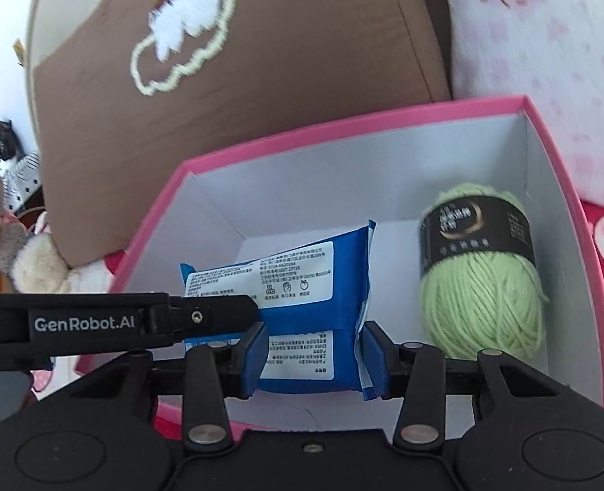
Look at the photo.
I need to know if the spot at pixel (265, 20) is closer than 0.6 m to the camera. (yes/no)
Yes.
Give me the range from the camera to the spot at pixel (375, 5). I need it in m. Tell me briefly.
0.205 m or so.
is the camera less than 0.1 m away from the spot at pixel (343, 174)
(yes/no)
No.
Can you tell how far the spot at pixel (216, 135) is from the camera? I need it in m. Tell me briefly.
Roughly 0.298 m from the viewpoint.
